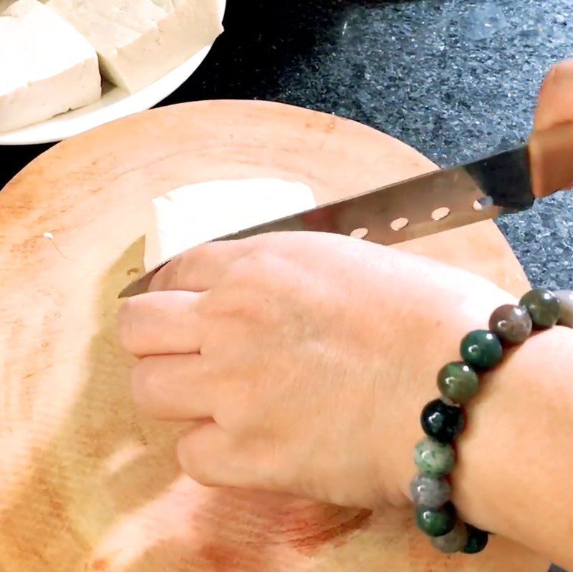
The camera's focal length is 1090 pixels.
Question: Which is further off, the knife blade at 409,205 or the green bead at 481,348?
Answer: knife blade

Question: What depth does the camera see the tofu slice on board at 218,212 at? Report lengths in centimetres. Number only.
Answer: 41.5

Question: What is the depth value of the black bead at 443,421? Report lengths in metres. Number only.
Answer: 0.299

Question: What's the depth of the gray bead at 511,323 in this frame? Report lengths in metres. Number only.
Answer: 0.301

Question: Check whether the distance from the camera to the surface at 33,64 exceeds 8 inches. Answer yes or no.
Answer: Yes.

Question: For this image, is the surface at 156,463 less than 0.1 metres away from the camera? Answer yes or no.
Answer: No.

